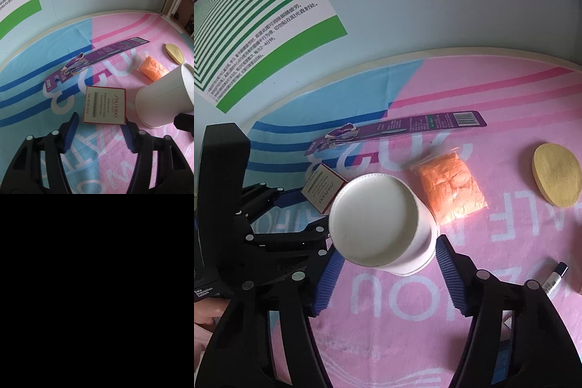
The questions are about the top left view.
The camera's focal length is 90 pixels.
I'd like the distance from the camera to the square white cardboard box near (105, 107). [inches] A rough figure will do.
4
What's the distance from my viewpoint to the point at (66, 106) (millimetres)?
133
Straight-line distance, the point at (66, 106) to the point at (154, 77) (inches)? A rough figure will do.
6
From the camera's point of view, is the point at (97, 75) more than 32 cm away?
No
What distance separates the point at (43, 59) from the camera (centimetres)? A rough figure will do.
16
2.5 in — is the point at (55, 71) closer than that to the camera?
No
